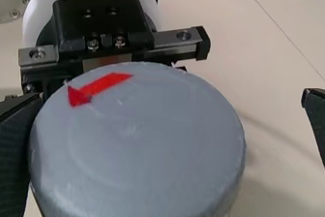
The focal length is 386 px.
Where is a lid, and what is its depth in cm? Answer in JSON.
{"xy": [137, 157], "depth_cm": 7.9}
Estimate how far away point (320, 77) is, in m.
0.390
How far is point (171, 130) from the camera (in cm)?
8.4
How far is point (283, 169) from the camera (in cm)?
30.0
